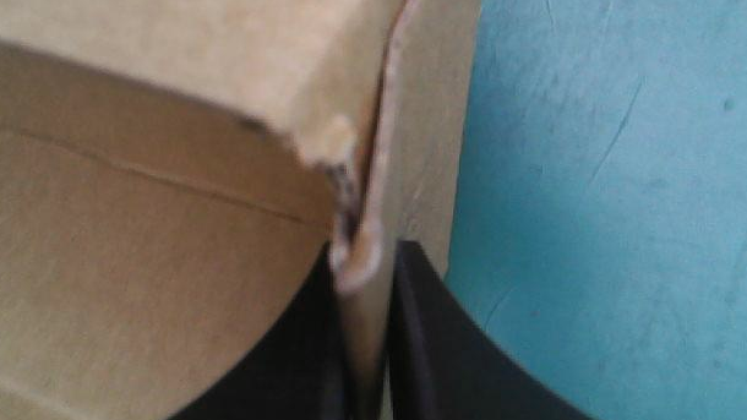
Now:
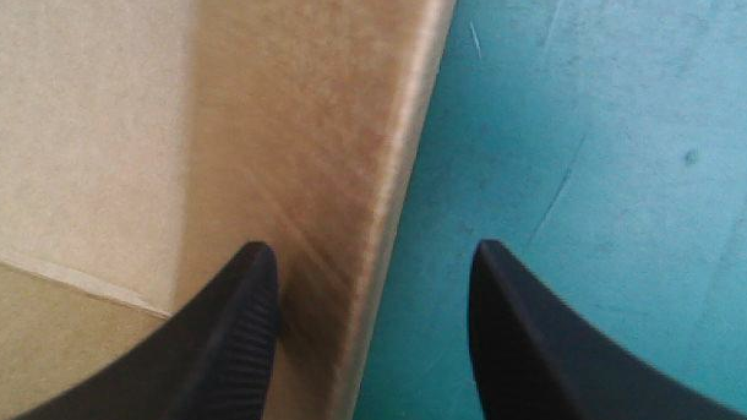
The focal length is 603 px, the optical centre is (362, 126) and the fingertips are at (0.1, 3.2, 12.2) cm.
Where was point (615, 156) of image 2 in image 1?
[665, 103]
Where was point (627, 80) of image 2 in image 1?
[673, 40]
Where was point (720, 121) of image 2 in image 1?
out of view
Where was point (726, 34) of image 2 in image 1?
out of view
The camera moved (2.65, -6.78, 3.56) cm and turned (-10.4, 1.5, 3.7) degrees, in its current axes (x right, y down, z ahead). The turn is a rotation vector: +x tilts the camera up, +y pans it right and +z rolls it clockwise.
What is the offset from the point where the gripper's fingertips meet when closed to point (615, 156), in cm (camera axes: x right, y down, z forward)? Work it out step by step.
Same point in image 1: (665, 103)
Lens distortion: small
Without the rotation = (665, 103) rotated by (10.4, -1.5, -3.7) degrees = (648, -27)
Disparity in y = -27 - 156 = -183 px
Pixels from centre = -27 - 126 = -153 px
Depth = (focal length × move down - pixels from centre × move ahead) / disparity = (603 × (-6.78) - (-153) × 3.56) / (-183) = (-4088.34 - (-544.68)) / (-183) = -3543.66 / (-183) = 19.4 cm
Right of the camera = (x - centre x) × depth / focal length = (615 - 362) × 19.4 / 603 = 8.1 cm
Down from the camera = (y - centre y) × depth / focal length = (156 - 126) × 19.4 / 603 = 1.0 cm
From the fingertips = (right, down, depth) - fingertips = (8.1, 1.0, 19.4) - (0.1, 3.2, 12.2) = (8.0, -2.2, 7.2) cm
If I closed now, would that point be between the fingertips? no
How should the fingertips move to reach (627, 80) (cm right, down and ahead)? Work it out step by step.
Same point in image 1: (673, 40)
Lens distortion: small
Without the rotation = (673, 40) rotated by (10.4, -1.5, -3.7) degrees = (657, -94)
Disparity in y = -94 - 80 = -174 px
Pixels from centre = -94 - 126 = -220 px
Depth = (focal length × move down - pixels from centre × move ahead) / disparity = (603 × (-6.78) - (-220) × 3.56) / (-174) = (-4088.34 - (-783.2)) / (-174) = -3305.14 / (-174) = 19.0 cm
Right of the camera = (x - centre x) × depth / focal length = (627 - 362) × 19.0 / 603 = 8.3 cm
Down from the camera = (y - centre y) × depth / focal length = (80 - 126) × 19.0 / 603 = -1.4 cm
From the fingertips = (right, down, depth) - fingertips = (8.3, -1.4, 19.0) - (0.1, 3.2, 12.2) = (8.2, -4.6, 6.8) cm
If I closed now, would that point be between the fingertips? no
